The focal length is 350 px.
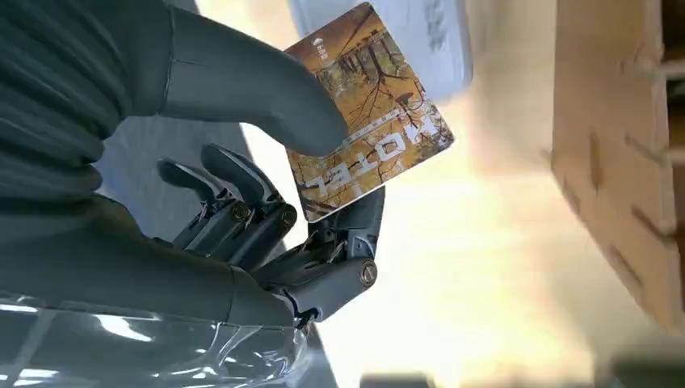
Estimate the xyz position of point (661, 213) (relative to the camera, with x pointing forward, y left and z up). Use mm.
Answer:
(122, -112, -6)

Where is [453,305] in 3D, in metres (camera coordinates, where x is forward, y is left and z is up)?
(0.303, -0.096, -0.094)

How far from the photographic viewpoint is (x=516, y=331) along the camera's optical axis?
30.3 cm

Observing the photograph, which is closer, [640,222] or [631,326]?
[640,222]

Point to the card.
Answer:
(367, 113)

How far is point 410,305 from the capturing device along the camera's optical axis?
31.4 cm

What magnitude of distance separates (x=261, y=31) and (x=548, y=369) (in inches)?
14.65

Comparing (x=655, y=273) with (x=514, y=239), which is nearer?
(x=655, y=273)

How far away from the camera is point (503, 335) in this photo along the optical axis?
30.9 centimetres

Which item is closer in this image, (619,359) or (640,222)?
(640,222)

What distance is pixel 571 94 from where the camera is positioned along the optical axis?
0.594ft

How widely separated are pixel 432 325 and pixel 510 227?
12.2 cm

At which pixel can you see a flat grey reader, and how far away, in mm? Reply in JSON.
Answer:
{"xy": [405, 27], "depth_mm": 197}

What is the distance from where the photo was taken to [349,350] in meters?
0.360

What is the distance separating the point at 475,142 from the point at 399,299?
0.513ft

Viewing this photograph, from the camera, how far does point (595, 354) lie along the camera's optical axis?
11.72 inches

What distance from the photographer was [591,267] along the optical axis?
258 mm

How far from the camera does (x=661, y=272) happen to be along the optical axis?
127 mm

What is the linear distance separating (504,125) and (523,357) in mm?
223
